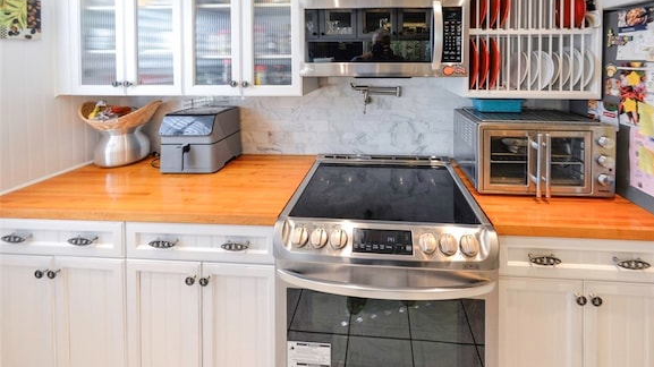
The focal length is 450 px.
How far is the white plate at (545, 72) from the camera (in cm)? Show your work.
Endpoints: (542, 50), (542, 89)
Real span ~ 16.7 cm
Apparent span = 89 - 50 = 39 px
Depth = focal length * real span / apparent span = 450 * 16.7 / 39 = 192.7 cm
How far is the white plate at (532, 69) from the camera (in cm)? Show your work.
Endpoints: (533, 51), (530, 88)
Real span ~ 16.3 cm
Apparent span = sqrt((533 - 530)**2 + (88 - 51)**2) = 37 px
Depth = focal length * real span / apparent span = 450 * 16.3 / 37 = 198.2 cm
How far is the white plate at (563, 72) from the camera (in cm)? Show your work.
Endpoints: (564, 52), (562, 88)
Real span ~ 15.3 cm
Apparent span = sqrt((564 - 562)**2 + (88 - 52)**2) = 36 px
Depth = focal length * real span / apparent span = 450 * 15.3 / 36 = 191.2 cm
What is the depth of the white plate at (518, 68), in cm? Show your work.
Endpoints: (517, 53), (517, 89)
Real span ~ 15.8 cm
Apparent span = 89 - 53 = 36 px
Depth = focal length * real span / apparent span = 450 * 15.8 / 36 = 197.5 cm
